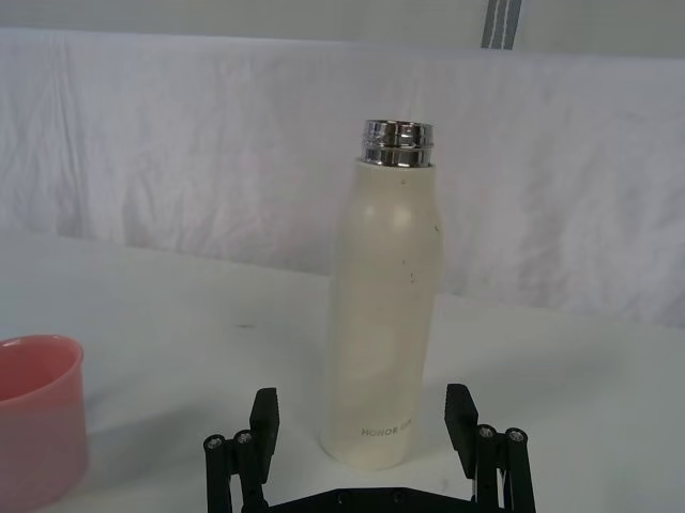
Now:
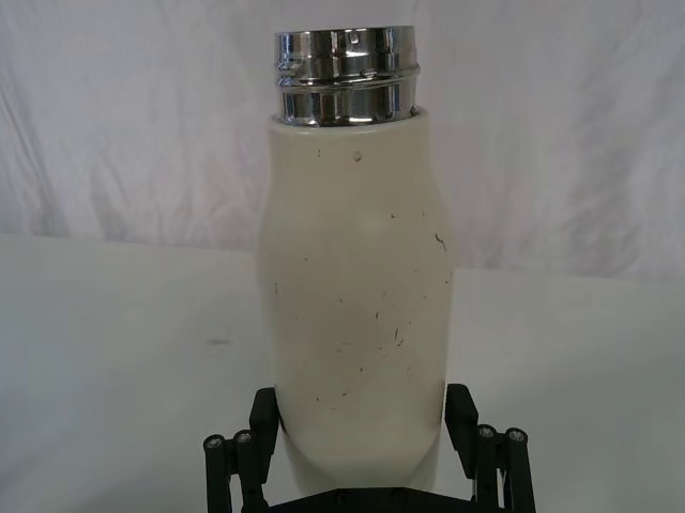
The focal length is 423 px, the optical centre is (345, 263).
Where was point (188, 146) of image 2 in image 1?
[219, 177]
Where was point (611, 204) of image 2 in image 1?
[549, 254]
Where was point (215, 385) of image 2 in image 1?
[245, 353]
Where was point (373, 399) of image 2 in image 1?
[397, 305]
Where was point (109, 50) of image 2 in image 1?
[167, 94]
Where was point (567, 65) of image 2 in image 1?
[519, 149]
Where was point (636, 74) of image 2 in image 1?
[566, 161]
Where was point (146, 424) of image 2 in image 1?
[194, 374]
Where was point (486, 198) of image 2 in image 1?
[456, 241]
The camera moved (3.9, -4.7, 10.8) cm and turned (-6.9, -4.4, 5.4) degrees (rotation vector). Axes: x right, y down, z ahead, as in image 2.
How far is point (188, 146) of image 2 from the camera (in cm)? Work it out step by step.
Same point in image 1: (219, 177)
Lens distortion: small
Without the rotation = (219, 177) rotated by (6.9, 4.4, -5.4) degrees = (240, 136)
Shift in x = 240 - 188 = 52 px
Pixels from centre = 240 - 345 = -105 px
Depth = (focal length * move right - pixels from centre * move ahead) / shift = (423 * 3.9 - (-105) * 10.8) / 52 = (1649.7 - (-1134)) / 52 = 2783.7 / 52 = 53.5 cm
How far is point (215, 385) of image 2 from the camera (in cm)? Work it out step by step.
Same point in image 1: (245, 353)
Lens distortion: small
Without the rotation = (245, 353) rotated by (6.9, 4.4, -5.4) degrees = (287, 307)
Shift in y = 307 - 385 = -78 px
Pixels from centre = 307 - 263 = 44 px
Depth = (focal length * move down - pixels from centre * move ahead) / shift = (423 * (-4.7) - 44 * 10.8) / (-78) = (-1988.1 - 475.2) / (-78) = -2463.3 / (-78) = 31.6 cm
